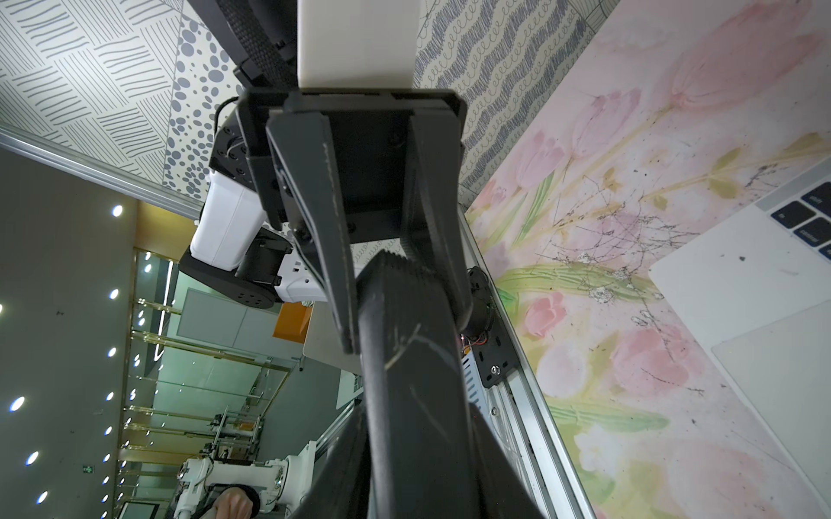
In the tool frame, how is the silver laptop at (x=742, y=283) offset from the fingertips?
Right: 0.270 meters, then down: 0.040 meters, then forward: 0.143 meters
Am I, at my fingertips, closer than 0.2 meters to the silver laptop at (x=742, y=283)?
No
